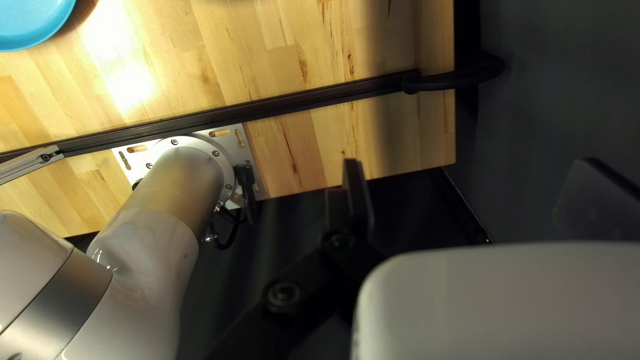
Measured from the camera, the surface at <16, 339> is 9.0 inches away.
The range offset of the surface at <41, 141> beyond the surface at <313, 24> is 2.7 inches.
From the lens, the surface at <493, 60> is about 16.9 inches away.
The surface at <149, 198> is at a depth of 14.5 inches.
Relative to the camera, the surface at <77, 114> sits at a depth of 18.4 inches.
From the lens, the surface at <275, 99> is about 18.1 inches away.
